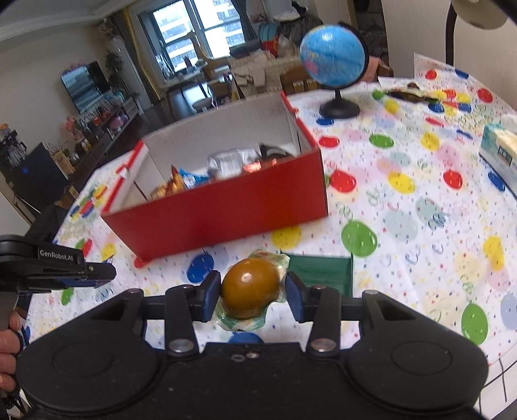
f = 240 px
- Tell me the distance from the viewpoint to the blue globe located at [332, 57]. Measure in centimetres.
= 35.7
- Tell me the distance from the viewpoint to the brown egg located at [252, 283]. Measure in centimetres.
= 13.2
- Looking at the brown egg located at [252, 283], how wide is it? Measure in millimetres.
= 39
